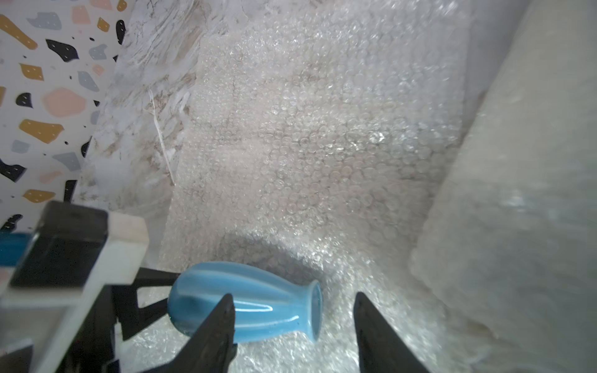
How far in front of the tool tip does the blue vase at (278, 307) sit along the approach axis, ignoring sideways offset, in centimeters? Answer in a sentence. Along the tool axis, the blue vase at (278, 307) sits beyond the tool tip by 3.5 cm.
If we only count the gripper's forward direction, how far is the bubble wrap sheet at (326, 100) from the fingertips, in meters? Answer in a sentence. Along the gripper's pointing direction, the bubble wrap sheet at (326, 100) lies ahead of the fingertips by 0.159 m.
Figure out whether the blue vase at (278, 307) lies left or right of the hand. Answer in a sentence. From the hand's current position, the blue vase at (278, 307) is to the left.
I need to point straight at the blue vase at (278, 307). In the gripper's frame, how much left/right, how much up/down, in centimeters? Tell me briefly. You'd move 1.2 cm left and 5.2 cm down.
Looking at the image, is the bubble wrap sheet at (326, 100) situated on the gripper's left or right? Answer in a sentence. For alignment with the bubble wrap sheet at (326, 100), the direction of travel is right.
